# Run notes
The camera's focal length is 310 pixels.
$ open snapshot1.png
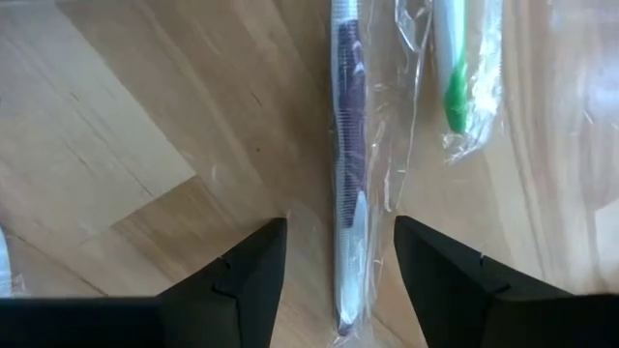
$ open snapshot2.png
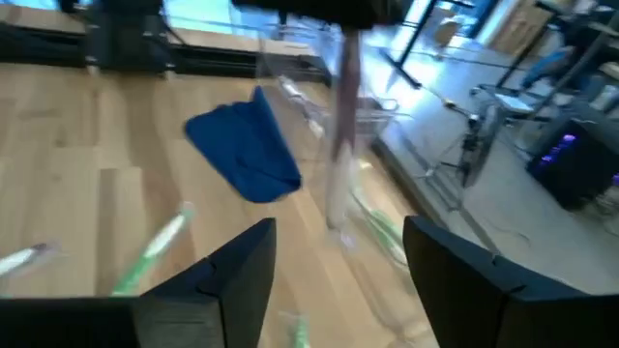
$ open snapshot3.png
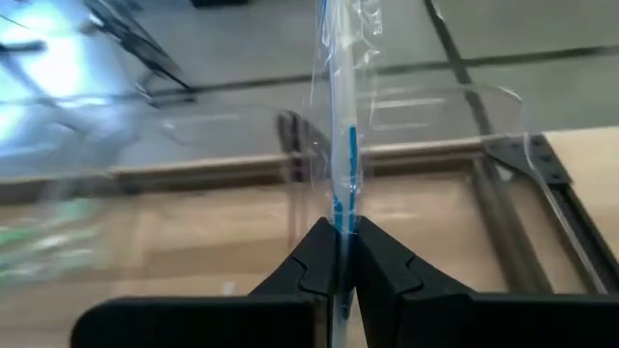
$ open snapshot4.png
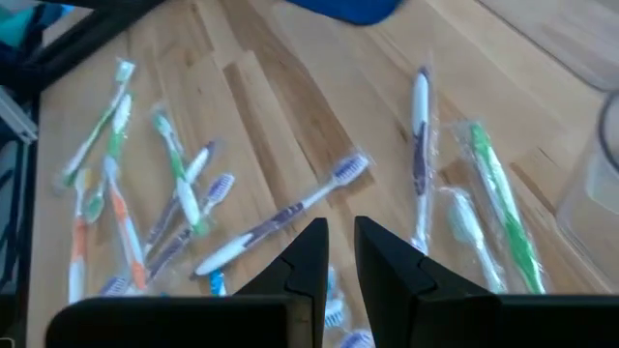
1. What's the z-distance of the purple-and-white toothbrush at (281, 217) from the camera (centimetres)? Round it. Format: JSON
{"answer_cm": 27}
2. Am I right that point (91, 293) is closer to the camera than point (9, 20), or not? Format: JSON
{"answer": true}
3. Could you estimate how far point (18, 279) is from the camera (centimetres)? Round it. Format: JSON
{"answer_cm": 37}
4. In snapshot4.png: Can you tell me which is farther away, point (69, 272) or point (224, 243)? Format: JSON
{"answer": "point (69, 272)"}
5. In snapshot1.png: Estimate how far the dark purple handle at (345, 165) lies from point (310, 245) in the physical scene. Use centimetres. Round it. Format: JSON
{"answer_cm": 3}
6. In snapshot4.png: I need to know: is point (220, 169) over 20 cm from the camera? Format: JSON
{"answer": true}
